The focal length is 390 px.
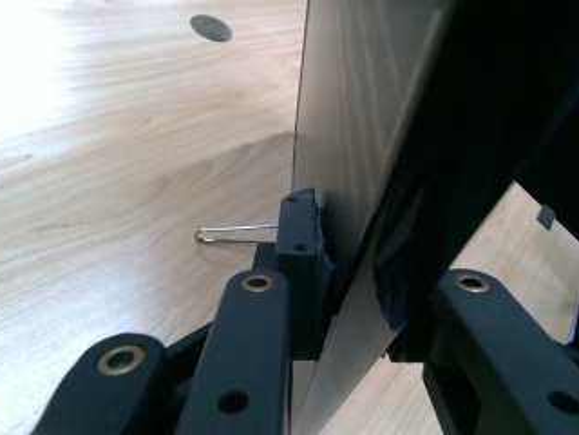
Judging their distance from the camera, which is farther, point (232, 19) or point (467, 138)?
point (232, 19)

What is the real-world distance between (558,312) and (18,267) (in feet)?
1.608

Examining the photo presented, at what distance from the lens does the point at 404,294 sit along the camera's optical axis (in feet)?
0.226

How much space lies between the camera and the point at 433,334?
0.080 metres

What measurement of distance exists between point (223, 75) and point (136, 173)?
167mm

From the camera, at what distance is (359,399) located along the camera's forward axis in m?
0.277

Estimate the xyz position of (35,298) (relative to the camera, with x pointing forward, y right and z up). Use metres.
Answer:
(0.235, -0.151, -0.048)

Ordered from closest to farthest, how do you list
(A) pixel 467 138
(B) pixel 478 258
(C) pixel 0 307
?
(A) pixel 467 138
(C) pixel 0 307
(B) pixel 478 258

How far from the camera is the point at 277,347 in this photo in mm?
61

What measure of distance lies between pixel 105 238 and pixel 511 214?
456mm

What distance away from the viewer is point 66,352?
0.741 feet

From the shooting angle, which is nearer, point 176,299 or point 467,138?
point 467,138

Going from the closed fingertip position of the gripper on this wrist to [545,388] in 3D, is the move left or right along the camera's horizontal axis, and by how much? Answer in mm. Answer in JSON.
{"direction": "right", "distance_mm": 21}

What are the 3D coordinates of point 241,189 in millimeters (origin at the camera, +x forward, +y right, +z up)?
(342, -41, 24)

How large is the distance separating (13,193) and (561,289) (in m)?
0.534

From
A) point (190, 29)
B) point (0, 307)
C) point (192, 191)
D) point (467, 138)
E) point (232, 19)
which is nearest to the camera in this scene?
point (467, 138)

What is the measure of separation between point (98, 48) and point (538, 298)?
0.512 m

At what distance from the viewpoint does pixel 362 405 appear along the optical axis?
27.5cm

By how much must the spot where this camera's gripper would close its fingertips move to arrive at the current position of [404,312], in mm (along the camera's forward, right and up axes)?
(-41, 9, -10)

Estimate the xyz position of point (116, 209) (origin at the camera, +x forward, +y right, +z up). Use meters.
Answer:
(0.287, -0.125, 0.006)

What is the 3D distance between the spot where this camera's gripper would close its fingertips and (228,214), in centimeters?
21.8

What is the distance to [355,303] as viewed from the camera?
7.6 centimetres

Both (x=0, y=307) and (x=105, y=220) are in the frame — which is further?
(x=105, y=220)

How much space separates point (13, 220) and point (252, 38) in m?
0.342

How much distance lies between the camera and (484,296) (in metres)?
0.072

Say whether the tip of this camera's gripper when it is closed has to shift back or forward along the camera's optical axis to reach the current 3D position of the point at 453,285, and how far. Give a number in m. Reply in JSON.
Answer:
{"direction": "back", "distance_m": 0.038}

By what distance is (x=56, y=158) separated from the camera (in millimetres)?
292
